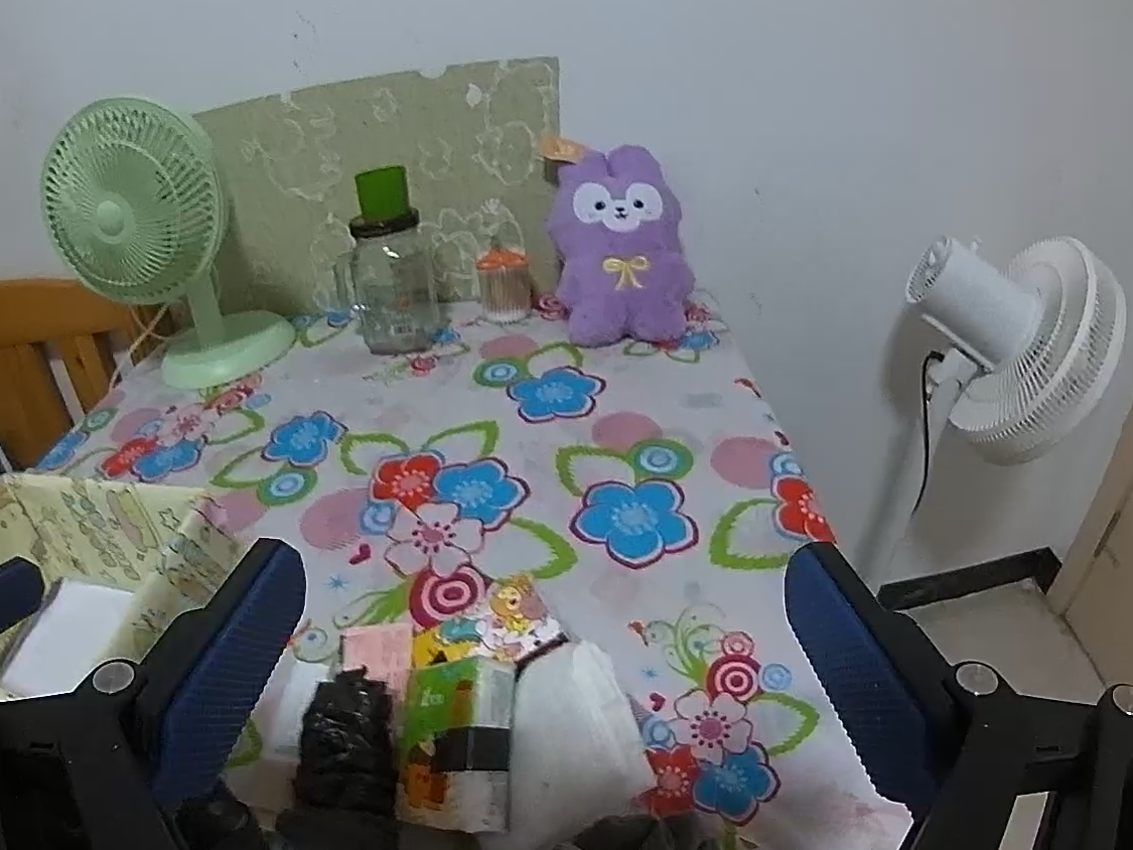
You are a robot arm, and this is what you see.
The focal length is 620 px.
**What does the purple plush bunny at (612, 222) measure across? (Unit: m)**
0.123 meters

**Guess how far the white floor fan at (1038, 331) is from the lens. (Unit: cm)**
52.6 centimeters

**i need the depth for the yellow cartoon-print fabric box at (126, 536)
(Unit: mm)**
298 millimeters

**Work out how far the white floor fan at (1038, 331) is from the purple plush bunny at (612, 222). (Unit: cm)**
49.8 centimeters

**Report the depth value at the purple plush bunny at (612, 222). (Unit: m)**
0.602 meters

